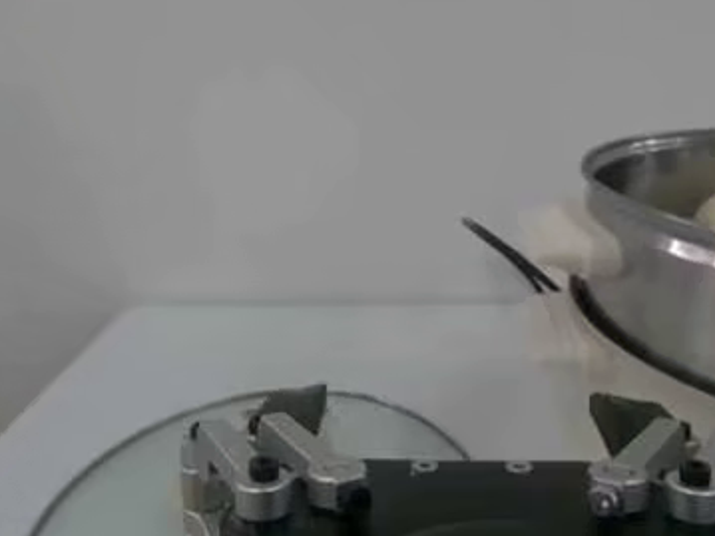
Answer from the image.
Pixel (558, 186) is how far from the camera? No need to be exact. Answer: In this image, the depth of pixel (558, 186) is roughly 63 cm.
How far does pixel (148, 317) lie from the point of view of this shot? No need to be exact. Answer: Relative to the camera, pixel (148, 317) sits at a depth of 71 cm.
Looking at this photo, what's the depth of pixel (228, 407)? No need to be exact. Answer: Along the camera's viewing axis, pixel (228, 407) is 55 cm out.
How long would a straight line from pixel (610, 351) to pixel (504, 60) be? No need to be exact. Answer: The direct distance between pixel (610, 351) and pixel (504, 60) works out to 36 cm.
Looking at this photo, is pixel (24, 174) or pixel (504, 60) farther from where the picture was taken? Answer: Seen from the camera, of pixel (24, 174) and pixel (504, 60) the further one is pixel (24, 174).
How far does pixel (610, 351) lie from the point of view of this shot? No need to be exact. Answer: In this image, the depth of pixel (610, 351) is roughly 32 cm.
